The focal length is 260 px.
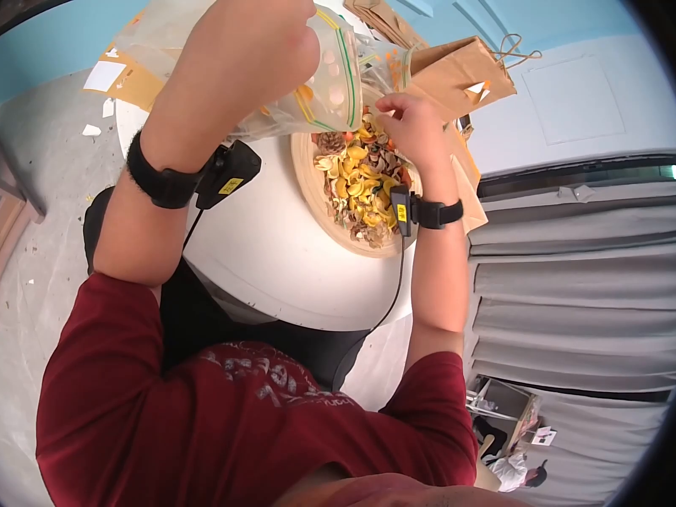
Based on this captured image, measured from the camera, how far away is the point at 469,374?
2287 mm

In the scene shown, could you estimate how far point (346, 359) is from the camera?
0.616 m

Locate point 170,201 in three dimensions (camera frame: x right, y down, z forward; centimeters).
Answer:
(-11.6, -3.6, 15.2)

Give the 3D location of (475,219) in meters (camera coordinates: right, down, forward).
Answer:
(0.334, -0.078, 0.557)

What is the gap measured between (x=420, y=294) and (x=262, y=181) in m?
0.270

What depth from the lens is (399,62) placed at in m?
0.368

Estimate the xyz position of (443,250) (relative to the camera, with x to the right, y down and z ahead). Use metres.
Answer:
(0.138, -0.003, 0.319)

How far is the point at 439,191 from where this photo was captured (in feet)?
0.989

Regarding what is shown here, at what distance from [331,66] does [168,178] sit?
19.8 cm

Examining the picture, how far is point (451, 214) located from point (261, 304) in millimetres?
267

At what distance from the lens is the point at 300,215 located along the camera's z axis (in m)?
0.360

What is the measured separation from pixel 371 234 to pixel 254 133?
227mm

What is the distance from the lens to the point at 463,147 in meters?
0.614

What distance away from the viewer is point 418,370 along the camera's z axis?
310 millimetres

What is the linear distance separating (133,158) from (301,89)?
13.2cm

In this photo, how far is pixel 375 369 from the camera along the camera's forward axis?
1.285 meters

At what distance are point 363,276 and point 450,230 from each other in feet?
0.542

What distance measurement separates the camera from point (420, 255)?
0.355 metres
